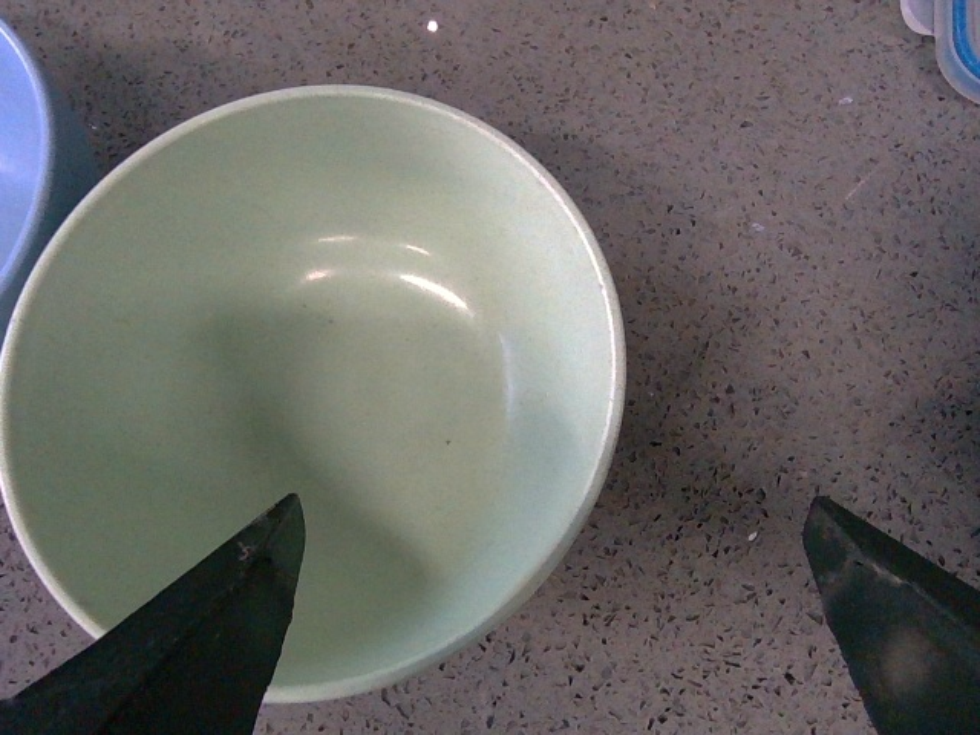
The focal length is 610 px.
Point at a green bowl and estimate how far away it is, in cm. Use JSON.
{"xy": [331, 297], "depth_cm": 18.1}
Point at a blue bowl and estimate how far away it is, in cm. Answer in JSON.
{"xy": [49, 169], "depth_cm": 14.2}
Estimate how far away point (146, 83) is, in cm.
21.5
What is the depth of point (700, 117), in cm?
20.4
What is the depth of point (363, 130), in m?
0.149
